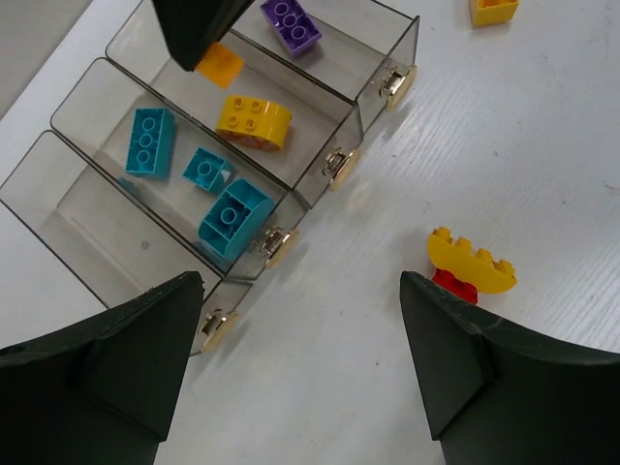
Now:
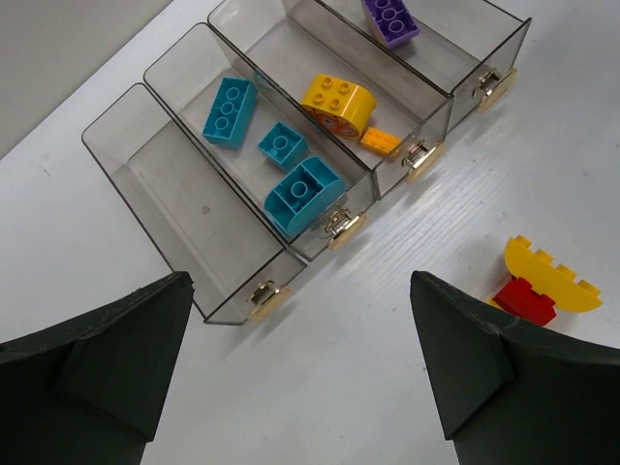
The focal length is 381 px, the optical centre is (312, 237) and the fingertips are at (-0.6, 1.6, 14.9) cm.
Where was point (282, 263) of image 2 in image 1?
[225, 290]
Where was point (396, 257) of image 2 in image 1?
[336, 261]
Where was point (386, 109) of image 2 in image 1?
[303, 117]
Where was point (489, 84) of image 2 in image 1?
[393, 83]
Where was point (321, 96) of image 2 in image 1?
[234, 119]
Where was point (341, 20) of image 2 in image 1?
[241, 39]
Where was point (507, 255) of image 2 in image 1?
[429, 250]
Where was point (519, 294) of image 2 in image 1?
[444, 286]
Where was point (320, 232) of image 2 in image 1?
[255, 253]
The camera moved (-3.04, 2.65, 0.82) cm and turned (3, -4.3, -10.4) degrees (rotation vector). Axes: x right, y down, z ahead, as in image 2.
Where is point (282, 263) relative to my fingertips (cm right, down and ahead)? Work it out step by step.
Match in image 1: (225, 290)
Lens distortion: small
Corrected for the turn = (225, 290) rotated by (-3, 4.3, 10.4) degrees = (244, 295)
Parallax in x = 244 - 282 = -38 px
Pixels from centre = 244 - 312 = -68 px
Depth = (focal length * move right - pixels from centre * move ahead) / parallax = (381 * (-3.04) - (-68) * 0.82) / (-38) = (-1158.24 - (-55.76)) / (-38) = -1102.48 / (-38) = 29.0 cm
Right of the camera = (x - centre x) * depth / focal length = (282 - 312) * 29.0 / 381 = -2.3 cm
Down from the camera = (y - centre y) * depth / focal length = (263 - 237) * 29.0 / 381 = 2.0 cm
Offset = (right, down, depth) - fingertips = (-2.3, 2.0, 29.0) - (-0.6, 1.6, 14.9) = (-1.7, 0.4, 14.1) cm
Between the fingers? no
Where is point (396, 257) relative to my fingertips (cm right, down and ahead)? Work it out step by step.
Match in image 1: (336, 261)
Lens distortion: small
Corrected for the turn = (336, 261) rotated by (-3, 4.3, 10.4) degrees = (358, 288)
Parallax in x = 358 - 396 = -38 px
Pixels from centre = 358 - 312 = 46 px
Depth = (focal length * move right - pixels from centre * move ahead) / parallax = (381 * (-3.04) - 46 * 0.82) / (-38) = (-1158.24 - 37.72) / (-38) = -1195.96 / (-38) = 31.5 cm
Right of the camera = (x - centre x) * depth / focal length = (396 - 312) * 31.5 / 381 = 6.9 cm
Down from the camera = (y - centre y) * depth / focal length = (257 - 237) * 31.5 / 381 = 1.7 cm
Offset = (right, down, depth) - fingertips = (6.9, 1.7, 31.5) - (-0.6, 1.6, 14.9) = (7.5, 0.1, 16.6) cm
Between the fingers? no
